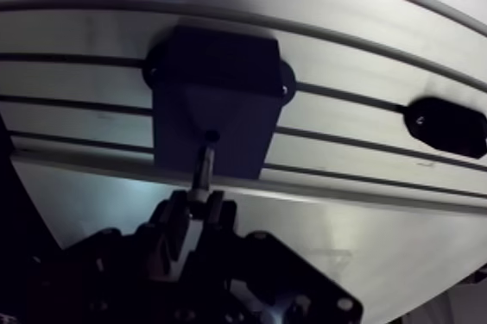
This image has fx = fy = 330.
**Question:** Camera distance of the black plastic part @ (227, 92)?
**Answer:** 17.8 cm

